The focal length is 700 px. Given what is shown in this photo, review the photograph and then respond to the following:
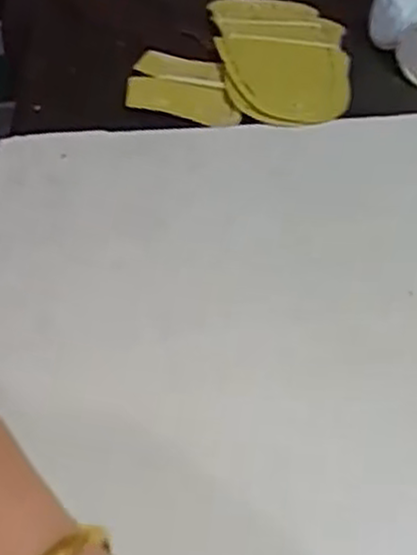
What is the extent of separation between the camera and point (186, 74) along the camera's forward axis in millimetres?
560

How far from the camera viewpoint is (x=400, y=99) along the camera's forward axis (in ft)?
1.814

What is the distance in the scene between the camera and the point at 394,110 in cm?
54.8

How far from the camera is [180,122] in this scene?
1.702 feet

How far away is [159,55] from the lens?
57.5 centimetres

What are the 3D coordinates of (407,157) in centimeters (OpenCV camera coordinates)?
(14.0, -8.3, 50.1)

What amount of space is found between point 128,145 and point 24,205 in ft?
0.308

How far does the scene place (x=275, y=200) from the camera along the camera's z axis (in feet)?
1.587

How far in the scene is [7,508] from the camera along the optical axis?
0.217 meters

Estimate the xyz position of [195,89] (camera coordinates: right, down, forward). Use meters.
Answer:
(-0.008, -0.138, 0.548)

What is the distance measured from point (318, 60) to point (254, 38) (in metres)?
0.056

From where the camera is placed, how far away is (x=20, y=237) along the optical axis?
1.394 ft

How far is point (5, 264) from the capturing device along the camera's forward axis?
0.403 metres

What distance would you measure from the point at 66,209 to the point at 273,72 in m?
0.226

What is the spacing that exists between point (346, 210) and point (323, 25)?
227 mm

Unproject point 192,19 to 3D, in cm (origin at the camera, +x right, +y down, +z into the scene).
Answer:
(-1.3, -21.8, 63.9)
